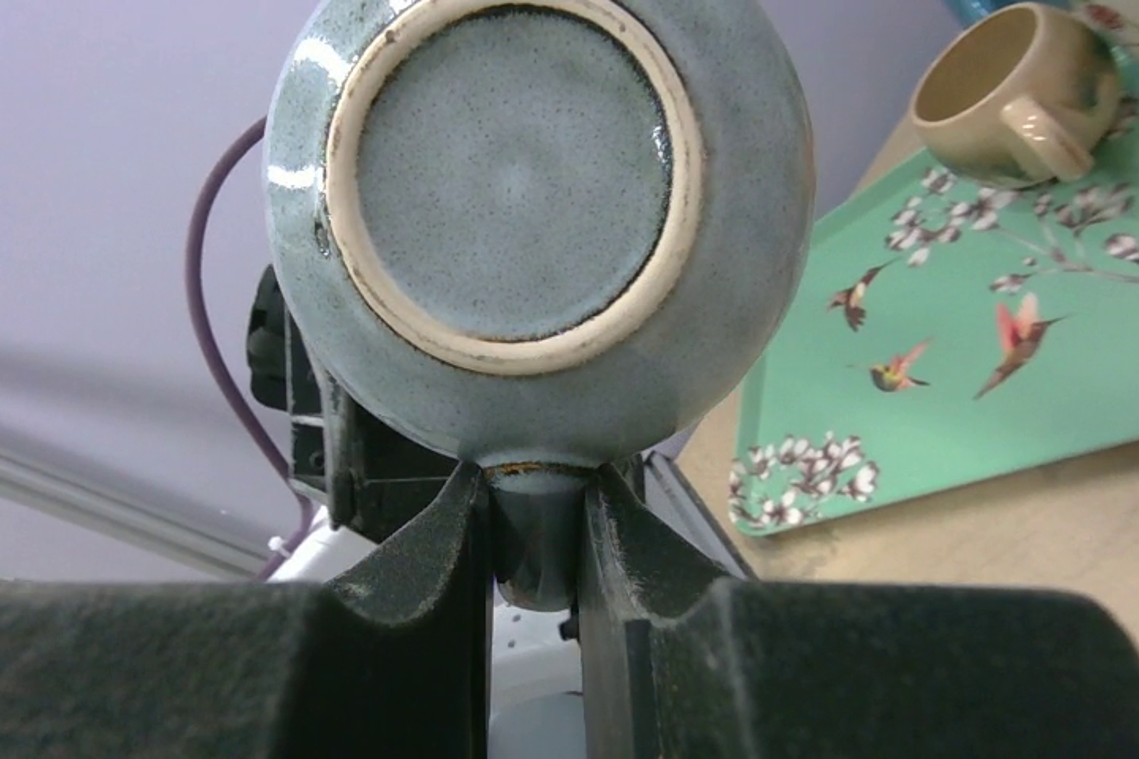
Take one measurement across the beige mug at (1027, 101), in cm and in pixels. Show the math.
Real size ≈ 11.3 cm
Edge pixels: (941, 55), (1100, 140)
Apparent size = √((1100 − 941)² + (140 − 55)²) = 180 px
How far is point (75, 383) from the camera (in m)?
0.642
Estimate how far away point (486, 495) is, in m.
0.115
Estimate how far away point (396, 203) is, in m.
0.097
